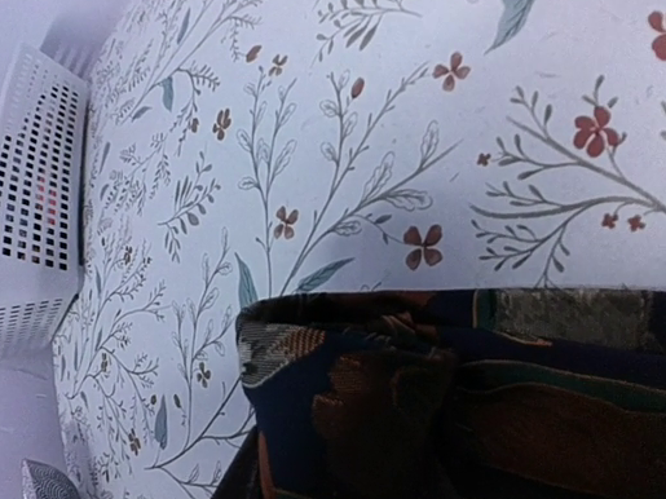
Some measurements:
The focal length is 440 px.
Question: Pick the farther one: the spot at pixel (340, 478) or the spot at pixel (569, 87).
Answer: The spot at pixel (569, 87).

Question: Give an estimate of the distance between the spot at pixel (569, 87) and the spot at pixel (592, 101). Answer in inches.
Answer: 0.3 inches.

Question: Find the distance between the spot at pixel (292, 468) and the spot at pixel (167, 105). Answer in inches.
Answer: 10.4 inches.

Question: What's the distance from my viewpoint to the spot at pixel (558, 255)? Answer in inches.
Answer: 3.9 inches.

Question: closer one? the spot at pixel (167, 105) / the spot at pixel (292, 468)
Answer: The spot at pixel (292, 468).

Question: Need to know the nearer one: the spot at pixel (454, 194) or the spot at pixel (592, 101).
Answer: The spot at pixel (592, 101).

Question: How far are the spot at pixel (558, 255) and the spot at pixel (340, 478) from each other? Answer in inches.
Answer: 2.9 inches.

